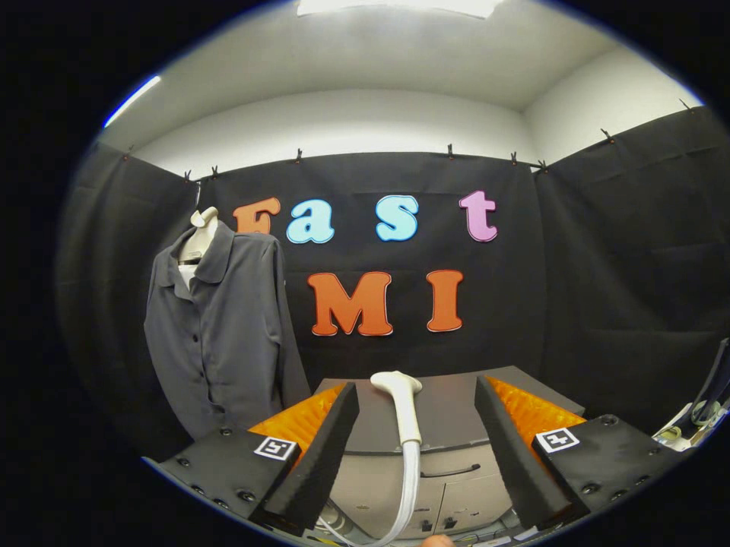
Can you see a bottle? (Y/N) N
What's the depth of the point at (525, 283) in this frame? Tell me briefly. Looks like 1015 mm.
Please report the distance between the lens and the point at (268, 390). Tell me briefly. Roughly 392 mm from the viewpoint.
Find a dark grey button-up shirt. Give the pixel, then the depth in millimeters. (225, 334), 426 mm
